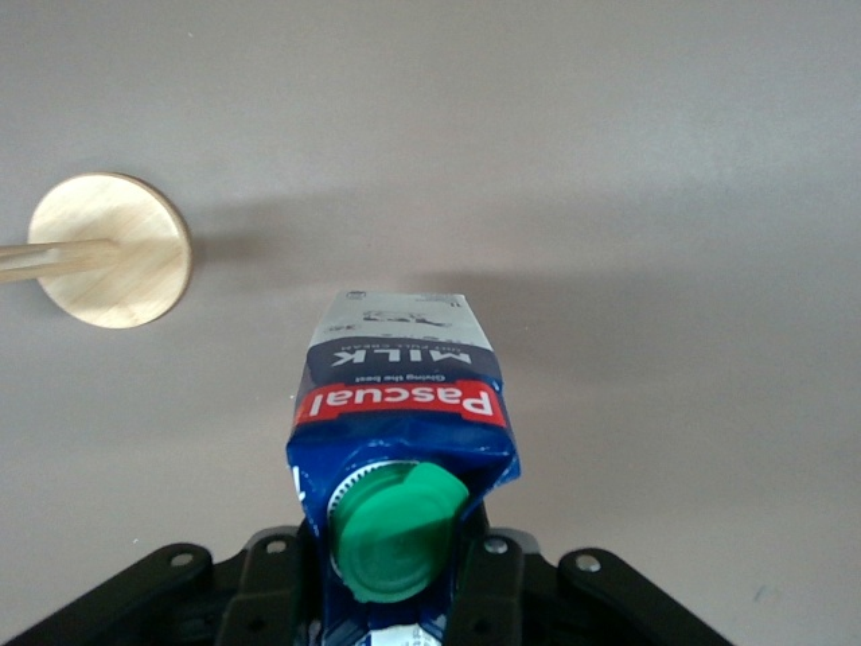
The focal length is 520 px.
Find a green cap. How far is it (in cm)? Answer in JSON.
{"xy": [397, 528], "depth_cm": 11.9}
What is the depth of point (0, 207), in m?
0.417
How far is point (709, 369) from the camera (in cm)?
47.1
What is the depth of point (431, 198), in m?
0.430
